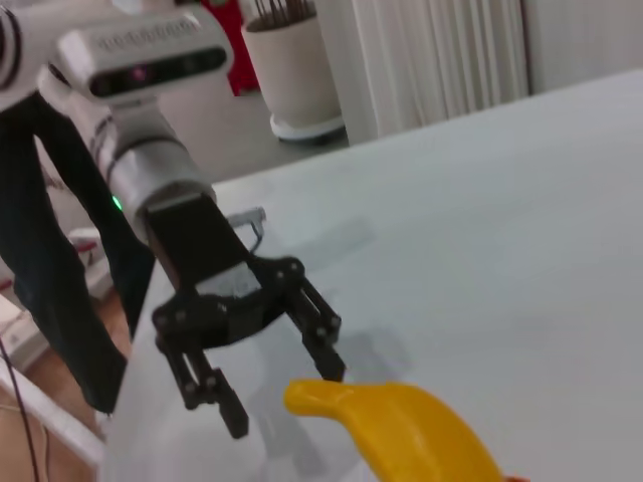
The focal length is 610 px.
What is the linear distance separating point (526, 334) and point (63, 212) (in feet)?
6.823

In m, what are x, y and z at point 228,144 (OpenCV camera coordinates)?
(-0.442, -0.437, 2.711)

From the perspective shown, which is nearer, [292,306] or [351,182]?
[292,306]

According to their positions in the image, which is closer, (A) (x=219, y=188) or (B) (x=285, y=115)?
(A) (x=219, y=188)

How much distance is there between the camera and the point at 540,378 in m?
0.357

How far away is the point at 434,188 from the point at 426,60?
3.999ft

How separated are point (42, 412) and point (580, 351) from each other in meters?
1.335

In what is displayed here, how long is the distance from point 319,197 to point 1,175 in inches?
29.17

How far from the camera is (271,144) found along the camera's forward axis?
2.583 meters

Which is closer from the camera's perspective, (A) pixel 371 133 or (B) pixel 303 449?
(B) pixel 303 449

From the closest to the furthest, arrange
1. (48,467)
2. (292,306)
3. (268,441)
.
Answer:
(292,306) < (268,441) < (48,467)

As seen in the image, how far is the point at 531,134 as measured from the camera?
59.7 cm

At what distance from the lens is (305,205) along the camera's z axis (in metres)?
0.599

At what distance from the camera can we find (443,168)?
1.928ft

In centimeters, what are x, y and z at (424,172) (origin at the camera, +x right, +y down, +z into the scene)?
(9.4, -6.8, 59.2)

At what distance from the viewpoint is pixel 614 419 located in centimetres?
32.3

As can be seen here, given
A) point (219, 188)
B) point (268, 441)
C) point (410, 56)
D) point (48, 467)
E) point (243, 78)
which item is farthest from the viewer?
point (243, 78)

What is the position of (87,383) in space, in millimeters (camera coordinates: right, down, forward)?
(-481, 283, 1231)

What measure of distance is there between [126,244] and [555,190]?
3.411 feet

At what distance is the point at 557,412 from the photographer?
335 mm

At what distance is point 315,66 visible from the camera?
228.6cm

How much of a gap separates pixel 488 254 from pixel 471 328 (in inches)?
3.17

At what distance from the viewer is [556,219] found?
1.562ft
